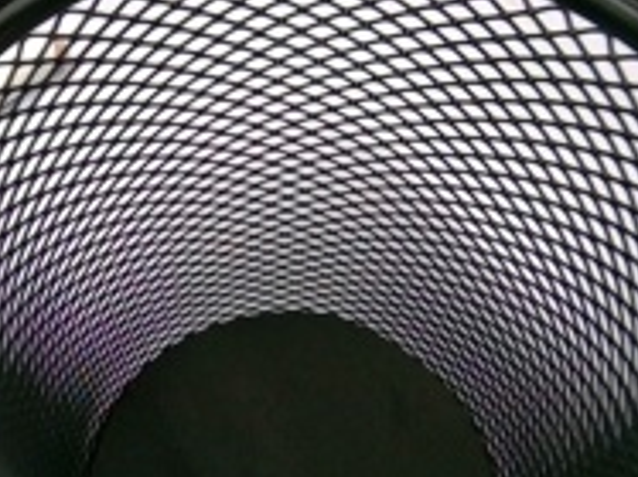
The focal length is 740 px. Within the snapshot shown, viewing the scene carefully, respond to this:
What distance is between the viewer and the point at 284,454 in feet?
0.496

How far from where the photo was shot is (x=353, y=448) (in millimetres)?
153

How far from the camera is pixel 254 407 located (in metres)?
0.157

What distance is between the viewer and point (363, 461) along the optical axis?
15.2 cm

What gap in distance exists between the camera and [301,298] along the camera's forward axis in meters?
0.167

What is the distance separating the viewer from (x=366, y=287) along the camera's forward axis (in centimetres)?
16.2

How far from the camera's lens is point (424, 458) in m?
0.153

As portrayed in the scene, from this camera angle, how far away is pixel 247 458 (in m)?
0.150

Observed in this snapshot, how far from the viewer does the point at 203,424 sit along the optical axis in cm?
15.3
